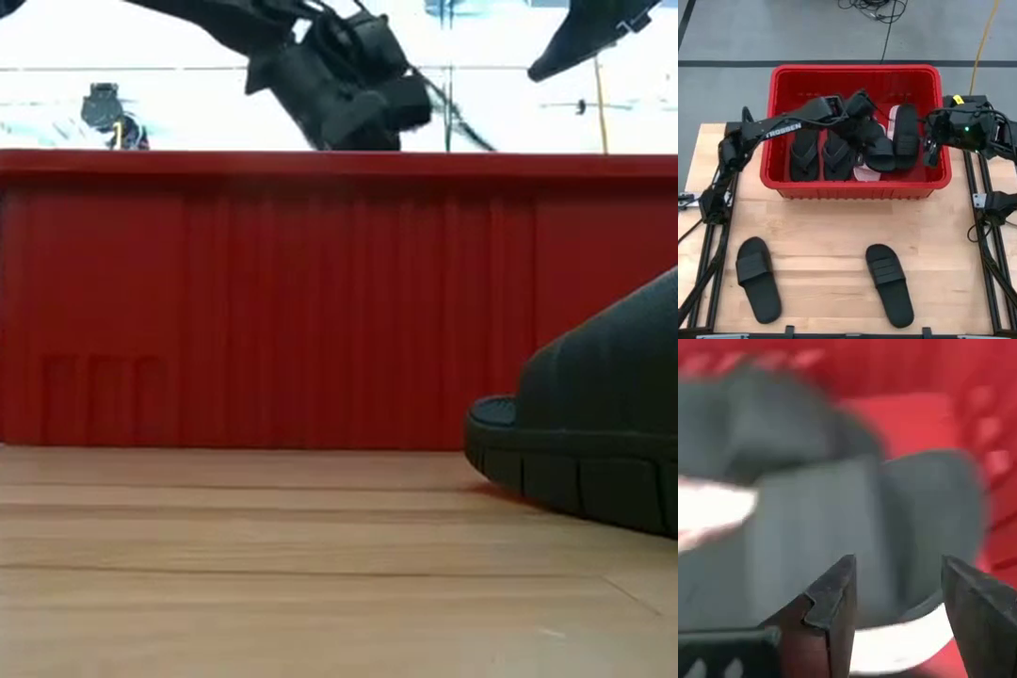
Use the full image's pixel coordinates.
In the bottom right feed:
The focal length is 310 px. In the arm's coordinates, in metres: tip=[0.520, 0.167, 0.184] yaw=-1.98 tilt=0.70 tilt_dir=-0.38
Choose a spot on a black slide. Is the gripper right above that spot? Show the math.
Black slide: at (843, 531)
Going straight down, the gripper lands at: (894, 585)
Error right in the picture ~ -0.028 m
Error up in the picture ~ 0.030 m
Picture right, in the arm's axes = (cos(yaw), sin(yaw)) = (cos(-1.98), sin(-1.98)) = (-0.398, -0.917)
Picture up, in the arm's axes = (-sin(yaw), cos(yaw)) = (0.917, -0.398)
Move = error right * picture right + error up * picture up = -0.028 * (-0.398, -0.917) + 0.030 * (0.917, -0.398) = (0.039, 0.014) m
Target = tip + move = (0.520, 0.167) + (0.039, 0.014) = (0.559, 0.181) m
Distance to move = sqrt(0.039**2 + 0.014**2) = 0.041 m
Lined up (within 0.02 m)? 0.041 >= 0.02, so no
